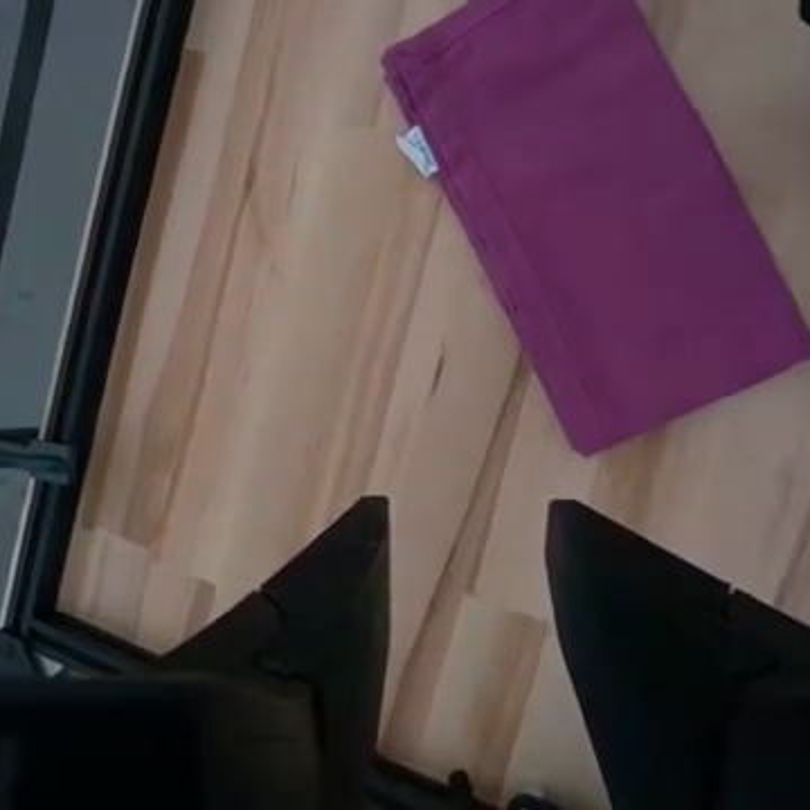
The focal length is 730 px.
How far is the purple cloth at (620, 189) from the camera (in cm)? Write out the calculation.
Physical span ≈ 11.9 cm
Opposite edges: (480, 260), (711, 143)
Apparent span = sqrt((711 - 480)^2 + (260 - 143)^2) = 259 px
Depth = focal length * physical span / apparent span = 730 * 11.9 / 259 = 33.5 cm
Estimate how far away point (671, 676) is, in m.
0.07
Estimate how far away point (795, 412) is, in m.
0.33
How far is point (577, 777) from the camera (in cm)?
35.9
